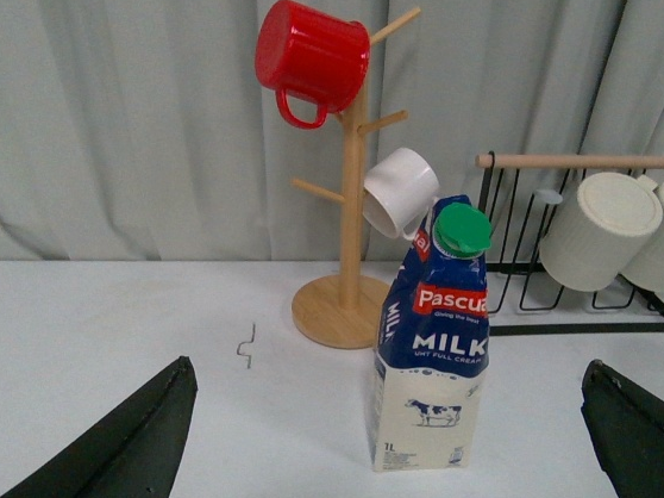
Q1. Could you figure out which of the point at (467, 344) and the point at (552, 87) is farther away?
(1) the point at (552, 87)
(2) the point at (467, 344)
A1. 1

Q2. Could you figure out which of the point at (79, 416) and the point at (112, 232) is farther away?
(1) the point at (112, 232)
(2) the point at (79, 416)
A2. 1

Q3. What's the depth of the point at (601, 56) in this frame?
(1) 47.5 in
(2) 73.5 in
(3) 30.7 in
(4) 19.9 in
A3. 4

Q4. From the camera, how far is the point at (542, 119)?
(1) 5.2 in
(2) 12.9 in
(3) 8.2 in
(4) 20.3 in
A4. 4

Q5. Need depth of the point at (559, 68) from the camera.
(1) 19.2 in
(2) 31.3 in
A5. 1

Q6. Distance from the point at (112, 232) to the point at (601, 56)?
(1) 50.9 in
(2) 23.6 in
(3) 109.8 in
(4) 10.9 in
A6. 2

